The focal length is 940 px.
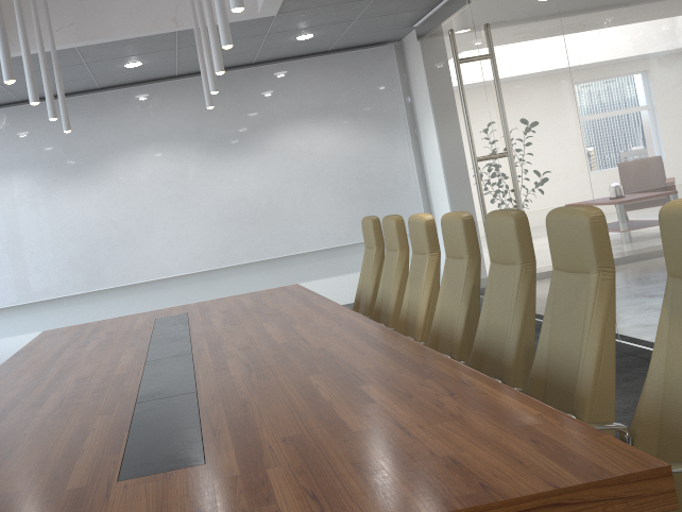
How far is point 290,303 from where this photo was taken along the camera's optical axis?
6.97 m

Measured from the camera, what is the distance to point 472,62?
32.2ft

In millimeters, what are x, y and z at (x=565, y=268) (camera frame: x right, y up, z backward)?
(908, -46, -3931)

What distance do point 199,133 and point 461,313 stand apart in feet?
24.0

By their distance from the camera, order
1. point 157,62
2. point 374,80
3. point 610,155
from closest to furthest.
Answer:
point 610,155
point 157,62
point 374,80

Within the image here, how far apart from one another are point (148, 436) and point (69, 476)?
43cm

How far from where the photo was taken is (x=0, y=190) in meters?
11.5

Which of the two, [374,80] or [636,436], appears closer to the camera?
[636,436]

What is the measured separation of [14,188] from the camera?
1149cm

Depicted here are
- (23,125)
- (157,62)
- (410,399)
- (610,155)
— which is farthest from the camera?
(23,125)

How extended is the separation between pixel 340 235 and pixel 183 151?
7.53ft

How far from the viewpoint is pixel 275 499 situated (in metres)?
2.37

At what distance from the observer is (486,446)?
2540 mm

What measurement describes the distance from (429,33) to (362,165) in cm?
203

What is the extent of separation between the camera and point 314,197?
12159 millimetres

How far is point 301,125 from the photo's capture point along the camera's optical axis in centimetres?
1210

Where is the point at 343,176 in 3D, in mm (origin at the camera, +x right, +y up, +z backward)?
(32, 1027, -12215)

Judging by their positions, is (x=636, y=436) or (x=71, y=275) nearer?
(x=636, y=436)

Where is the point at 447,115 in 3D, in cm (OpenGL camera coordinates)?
(123, 163, -1098)

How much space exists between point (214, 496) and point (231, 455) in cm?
39

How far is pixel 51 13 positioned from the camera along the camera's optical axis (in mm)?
8646

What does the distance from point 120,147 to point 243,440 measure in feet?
30.3

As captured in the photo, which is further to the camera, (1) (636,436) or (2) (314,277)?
(2) (314,277)
